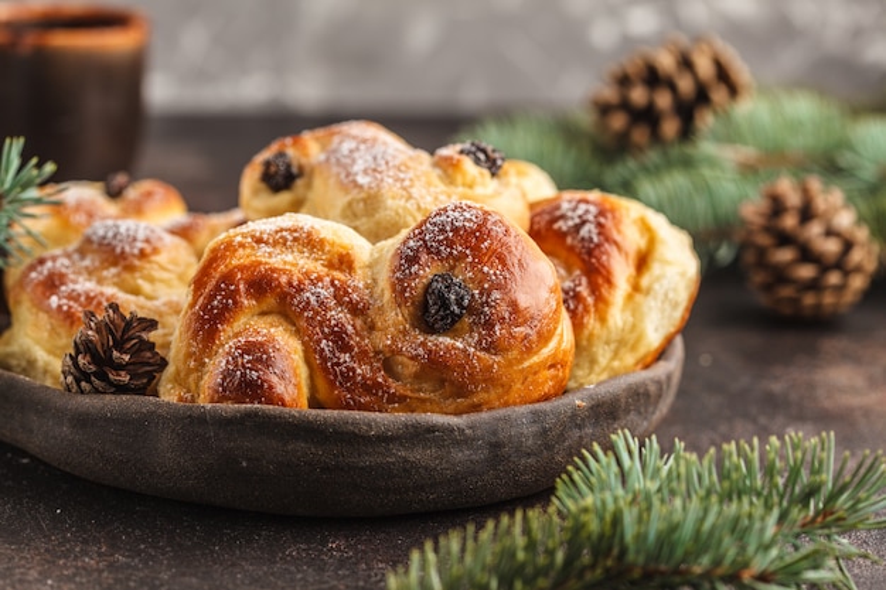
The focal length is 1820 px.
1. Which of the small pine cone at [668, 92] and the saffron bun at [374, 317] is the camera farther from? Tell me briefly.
That's the small pine cone.
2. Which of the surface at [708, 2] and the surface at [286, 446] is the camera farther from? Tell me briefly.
That's the surface at [708, 2].
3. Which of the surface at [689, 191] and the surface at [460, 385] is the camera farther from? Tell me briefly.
That's the surface at [689, 191].
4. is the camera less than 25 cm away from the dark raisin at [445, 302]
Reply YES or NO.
NO
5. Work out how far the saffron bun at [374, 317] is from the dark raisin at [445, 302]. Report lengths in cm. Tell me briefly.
Somewhere around 1.8 cm.
